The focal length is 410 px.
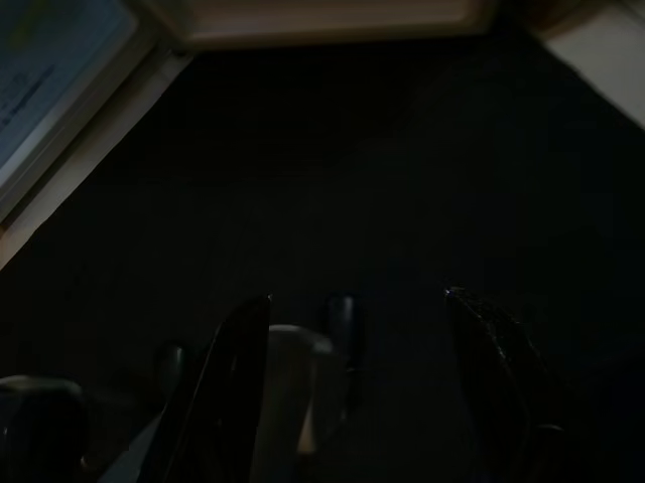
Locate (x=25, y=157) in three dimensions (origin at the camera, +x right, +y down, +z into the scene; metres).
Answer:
(-0.538, -0.141, 0.724)

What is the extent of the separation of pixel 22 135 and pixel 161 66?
0.897ft

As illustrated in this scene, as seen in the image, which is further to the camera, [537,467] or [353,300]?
[353,300]

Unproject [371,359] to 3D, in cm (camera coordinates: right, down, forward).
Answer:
(7.3, 18.9, 61.1)

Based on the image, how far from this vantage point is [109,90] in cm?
75.0

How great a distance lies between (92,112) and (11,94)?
12.2cm

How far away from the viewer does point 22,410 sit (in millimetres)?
310

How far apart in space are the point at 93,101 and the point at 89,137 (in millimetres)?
78

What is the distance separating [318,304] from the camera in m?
0.641

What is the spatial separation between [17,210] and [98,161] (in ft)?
0.629

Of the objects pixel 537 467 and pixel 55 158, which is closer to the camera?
pixel 537 467

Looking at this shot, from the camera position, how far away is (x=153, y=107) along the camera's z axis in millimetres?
770

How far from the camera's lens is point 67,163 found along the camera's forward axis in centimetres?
78.7

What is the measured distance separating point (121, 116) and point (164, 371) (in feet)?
1.603

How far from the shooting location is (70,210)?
2.566ft

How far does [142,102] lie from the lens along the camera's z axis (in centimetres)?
77.3

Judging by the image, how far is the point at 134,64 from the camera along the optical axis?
0.751 metres

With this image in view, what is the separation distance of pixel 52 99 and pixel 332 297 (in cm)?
59.5

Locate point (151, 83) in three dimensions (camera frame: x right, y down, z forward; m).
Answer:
(-0.331, -0.295, 0.774)

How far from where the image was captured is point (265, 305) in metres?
0.108
